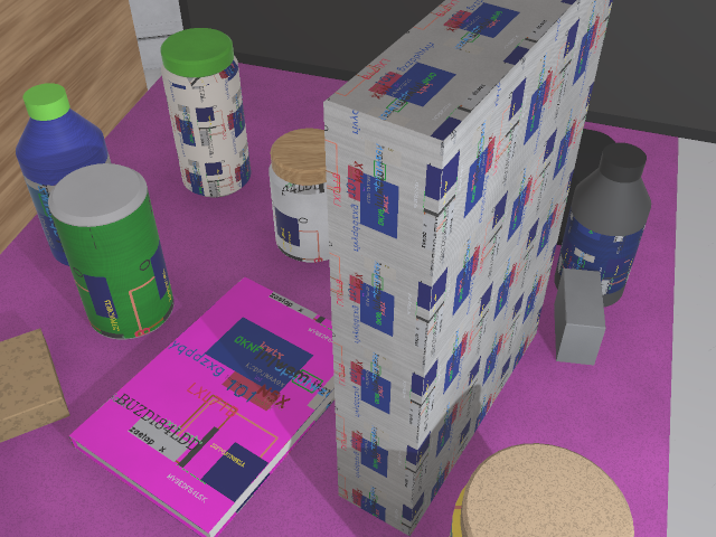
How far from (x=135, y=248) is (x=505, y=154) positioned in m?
0.295

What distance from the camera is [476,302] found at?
41.8 centimetres

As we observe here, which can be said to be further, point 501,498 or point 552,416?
point 552,416

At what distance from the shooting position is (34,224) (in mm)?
707

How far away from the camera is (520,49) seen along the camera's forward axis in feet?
1.107

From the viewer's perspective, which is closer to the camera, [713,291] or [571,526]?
[571,526]

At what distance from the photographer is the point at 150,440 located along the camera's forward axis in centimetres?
53.1

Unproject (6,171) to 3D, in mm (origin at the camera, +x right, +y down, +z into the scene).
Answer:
(-388, -107, 888)

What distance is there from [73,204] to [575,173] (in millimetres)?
442

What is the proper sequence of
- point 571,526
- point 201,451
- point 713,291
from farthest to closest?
point 713,291 → point 201,451 → point 571,526

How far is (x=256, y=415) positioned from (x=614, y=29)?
400mm

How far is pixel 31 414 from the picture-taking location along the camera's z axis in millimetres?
543

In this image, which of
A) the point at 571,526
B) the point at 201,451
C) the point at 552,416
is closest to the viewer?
the point at 571,526

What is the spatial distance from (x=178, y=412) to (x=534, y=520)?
0.868 ft

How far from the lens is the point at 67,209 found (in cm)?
53.2

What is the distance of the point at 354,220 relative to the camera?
0.344m

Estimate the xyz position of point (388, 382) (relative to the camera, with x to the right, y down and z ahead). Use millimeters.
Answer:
(15, 57, 405)

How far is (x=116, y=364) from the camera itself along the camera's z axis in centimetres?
59.5

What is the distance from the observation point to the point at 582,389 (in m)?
0.577

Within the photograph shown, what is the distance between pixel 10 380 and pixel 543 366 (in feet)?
1.241

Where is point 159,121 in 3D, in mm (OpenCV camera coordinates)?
(-202, -150, 821)

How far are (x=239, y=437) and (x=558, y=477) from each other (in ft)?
0.729

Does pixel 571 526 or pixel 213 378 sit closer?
pixel 571 526
